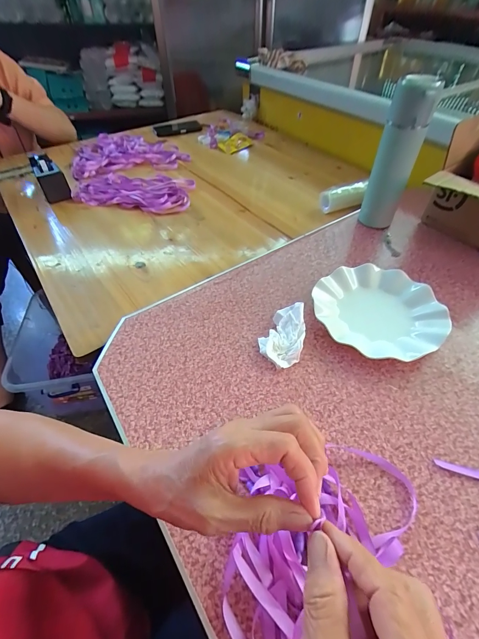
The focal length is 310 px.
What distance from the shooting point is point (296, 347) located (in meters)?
0.43

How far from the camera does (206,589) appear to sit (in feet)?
0.89

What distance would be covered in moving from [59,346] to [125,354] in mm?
948

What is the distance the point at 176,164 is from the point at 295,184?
34.9 centimetres

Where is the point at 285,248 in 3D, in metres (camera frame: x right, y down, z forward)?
(0.087, -0.133, 0.584)

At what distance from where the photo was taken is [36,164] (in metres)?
0.77

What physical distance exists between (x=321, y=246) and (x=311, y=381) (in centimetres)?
29.0

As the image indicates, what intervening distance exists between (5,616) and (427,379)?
467mm

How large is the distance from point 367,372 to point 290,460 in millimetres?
252

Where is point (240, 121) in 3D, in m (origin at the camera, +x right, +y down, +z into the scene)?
(0.005, -0.693, 1.081)

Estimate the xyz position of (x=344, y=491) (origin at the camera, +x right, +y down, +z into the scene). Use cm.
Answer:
(10.8, 17.7, 31.8)

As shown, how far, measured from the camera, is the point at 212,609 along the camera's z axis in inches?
10.30

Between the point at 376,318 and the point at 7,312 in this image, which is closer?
the point at 376,318

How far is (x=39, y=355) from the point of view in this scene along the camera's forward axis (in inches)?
55.27

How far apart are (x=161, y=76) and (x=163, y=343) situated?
2.17m

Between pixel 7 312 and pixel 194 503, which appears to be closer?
pixel 194 503

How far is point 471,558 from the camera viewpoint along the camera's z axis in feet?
0.92

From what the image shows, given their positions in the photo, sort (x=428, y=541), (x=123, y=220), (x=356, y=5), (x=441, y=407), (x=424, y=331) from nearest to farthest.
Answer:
1. (x=428, y=541)
2. (x=441, y=407)
3. (x=424, y=331)
4. (x=123, y=220)
5. (x=356, y=5)

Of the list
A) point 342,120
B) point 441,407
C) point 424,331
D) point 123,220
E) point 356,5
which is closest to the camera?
point 441,407

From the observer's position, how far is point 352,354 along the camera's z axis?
43.0 cm

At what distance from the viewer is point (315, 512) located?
0.19 m

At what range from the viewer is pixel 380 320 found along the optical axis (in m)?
0.46

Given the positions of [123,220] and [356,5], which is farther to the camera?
[356,5]
